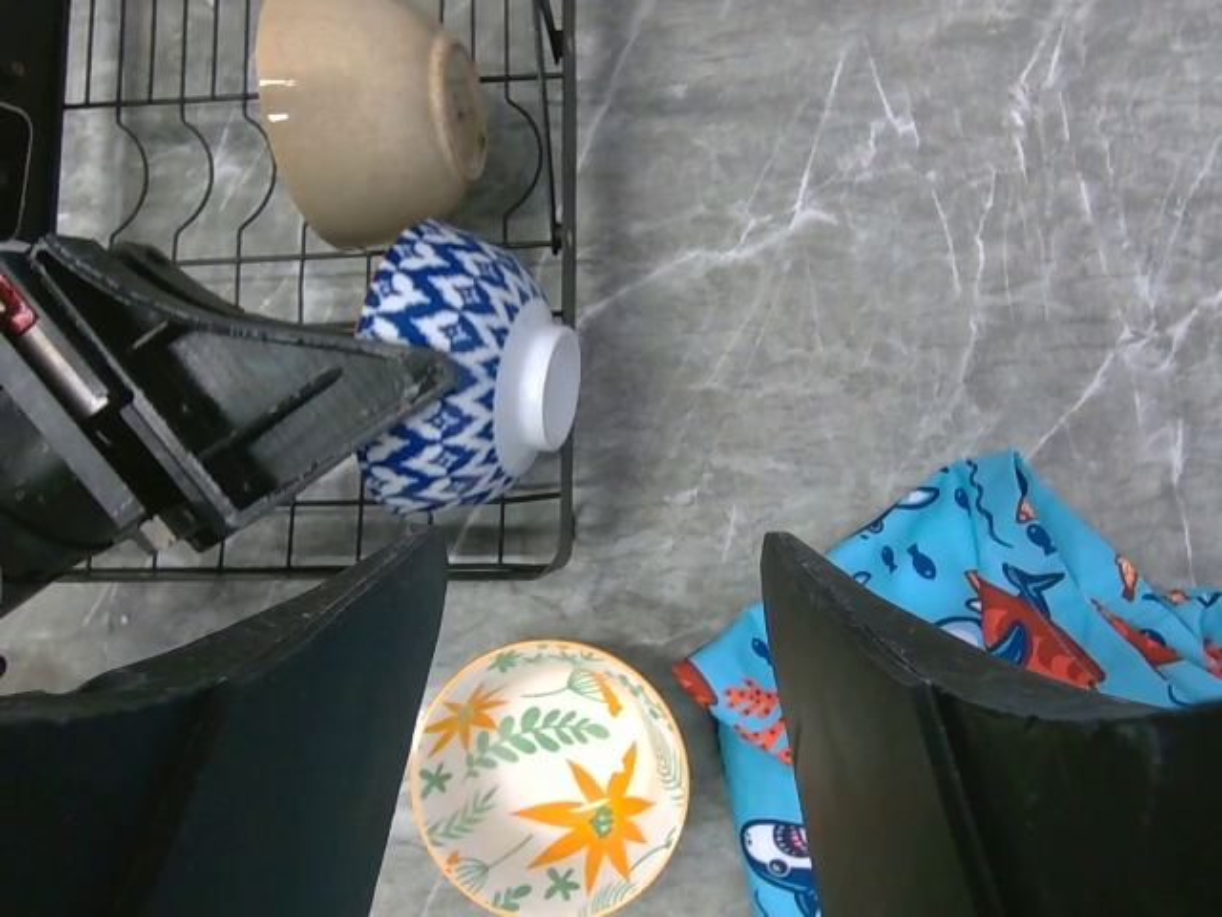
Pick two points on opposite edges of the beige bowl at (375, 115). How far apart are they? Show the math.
Physical span ≈ 9.7 cm
Opposite edges: (266, 124), (485, 124)
Apparent span = 485 − 266 = 219 px
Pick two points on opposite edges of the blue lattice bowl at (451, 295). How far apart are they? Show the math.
Physical span ≈ 9.8 cm
Opposite edges: (467, 233), (471, 502)
Apparent span = √((471 − 467)² + (502 − 233)²) = 269 px
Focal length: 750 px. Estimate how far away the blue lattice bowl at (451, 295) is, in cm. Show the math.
Depth = focal length × physical span / apparent span = 750 × 9.8 / 269 = 27.3 cm
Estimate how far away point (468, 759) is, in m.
0.356
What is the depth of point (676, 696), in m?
0.375
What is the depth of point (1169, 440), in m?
0.369
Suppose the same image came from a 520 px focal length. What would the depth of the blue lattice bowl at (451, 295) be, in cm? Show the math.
Depth = focal length × physical span / apparent span = 520 × 9.8 / 269 = 18.9 cm
